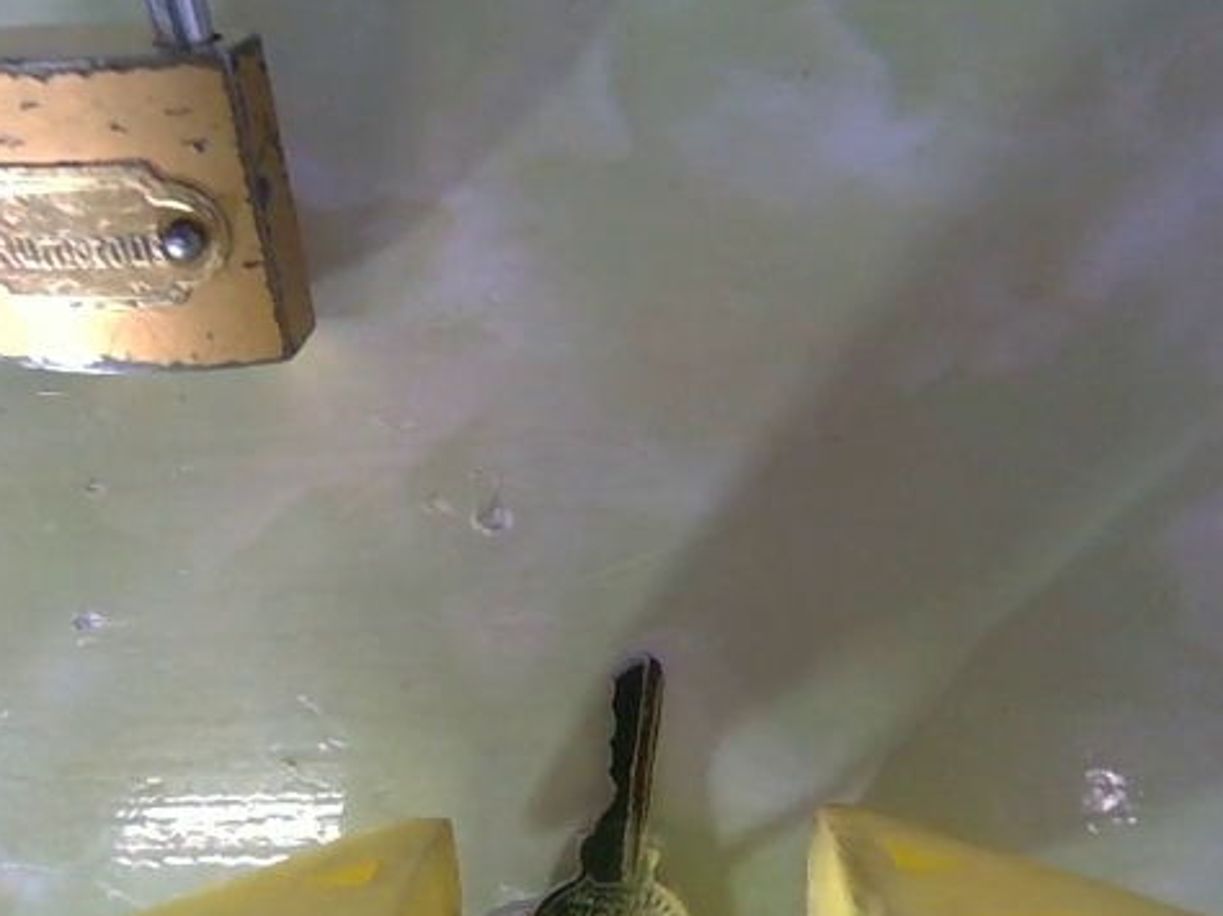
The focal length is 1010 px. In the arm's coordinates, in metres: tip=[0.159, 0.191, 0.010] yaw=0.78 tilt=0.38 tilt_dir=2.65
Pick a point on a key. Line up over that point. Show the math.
Key: pixel (625, 790)
Spot straight below the gripper: (633, 856)
Gap right in the picture ≈ 0.000 m
Gap up in the picture ≈ 0.006 m
Picture right, in the arm's axes = (cos(yaw), sin(yaw)) = (cos(0.78), sin(0.78)) = (0.711, 0.703)
Picture up, in the arm's axes = (-sin(yaw), cos(yaw)) = (-0.703, 0.711)
Move = gap right * picture right + gap up * picture up = 0.000 * (0.711, 0.703) + 0.006 * (-0.703, 0.711) = (-0.004, 0.004) m
New position = tip + move = (0.159, 0.191) + (-0.004, 0.004) = (0.155, 0.195) m
Length of the move = sqrt((-0.004)^2 + 0.004^2) = 0.006 m
Lined up to begin with (within 0.02 m)? 0.006 < 0.02, so yes
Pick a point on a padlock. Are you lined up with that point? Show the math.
Padlock: pixel (86, 210)
Spot straight below the gripper: (633, 856)
Gap right in the picture ≈ -0.039 m
Gap up in the picture ≈ 0.058 m
Picture right, in the arm's axes = (cos(yaw), sin(yaw)) = (cos(0.78), sin(0.78)) = (0.711, 0.703)
Picture up, in the arm's axes = (-sin(yaw), cos(yaw)) = (-0.703, 0.711)
Move = gap right * picture right + gap up * picture up = -0.039 * (0.711, 0.703) + 0.058 * (-0.703, 0.711) = (-0.069, 0.014) m
New position = tip + move = (0.159, 0.191) + (-0.069, 0.014) = (0.090, 0.205) m
Length of the move = sqrt((-0.069)^2 + 0.014^2) = 0.070 m
Lined up (within 0.02 m)? 0.070 >= 0.02, so no
